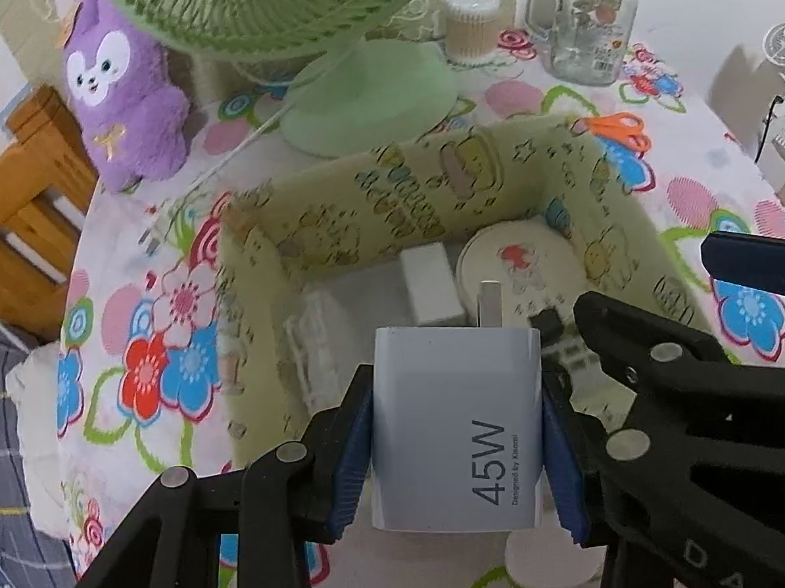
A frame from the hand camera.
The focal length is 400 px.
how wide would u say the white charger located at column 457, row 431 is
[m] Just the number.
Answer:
0.043
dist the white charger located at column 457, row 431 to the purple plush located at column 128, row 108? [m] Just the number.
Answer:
0.391
